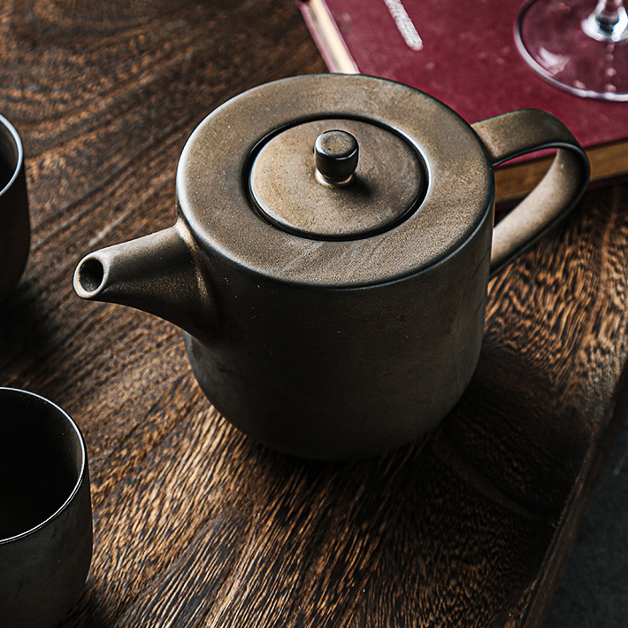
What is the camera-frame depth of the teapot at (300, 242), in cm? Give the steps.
Edge pixels: (536, 109), (260, 443)
Physical size across the line of sight: about 16.8 cm
Apparent size = sqrt((536 - 260)^2 + (443 - 109)^2) = 433 px
Focal length: about 1690 px
Distance from the camera = focal length * physical size / apparent size = 1690 * 16.8 / 433 = 65.6 cm
